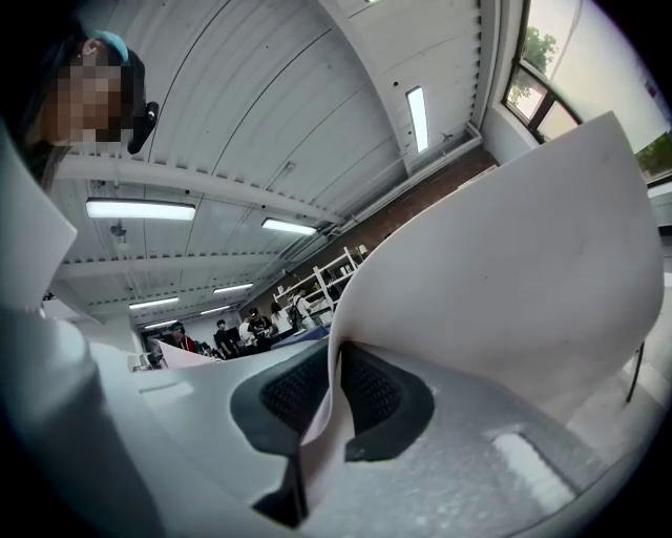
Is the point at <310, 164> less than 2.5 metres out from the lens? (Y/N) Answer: Y.
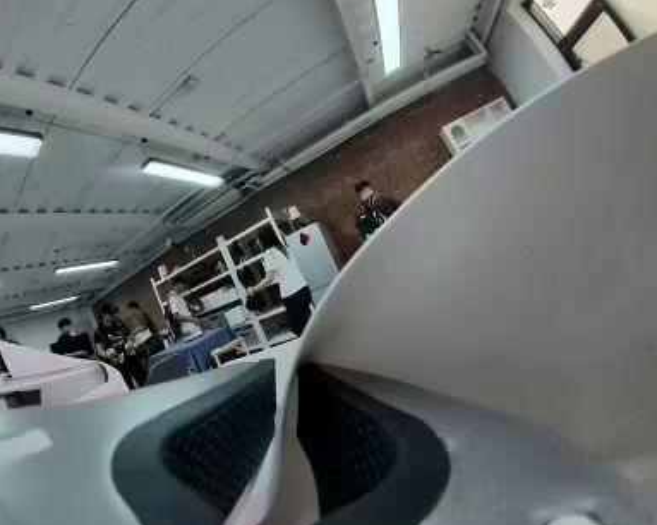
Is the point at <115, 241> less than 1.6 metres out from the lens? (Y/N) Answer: N.
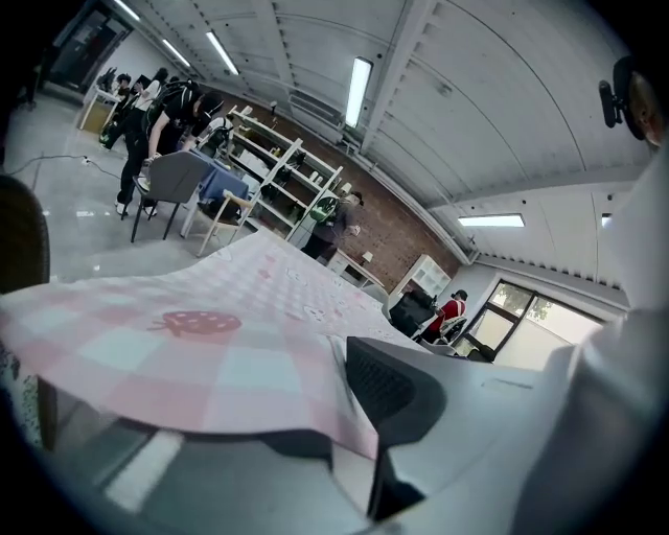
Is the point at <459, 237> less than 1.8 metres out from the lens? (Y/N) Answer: N.
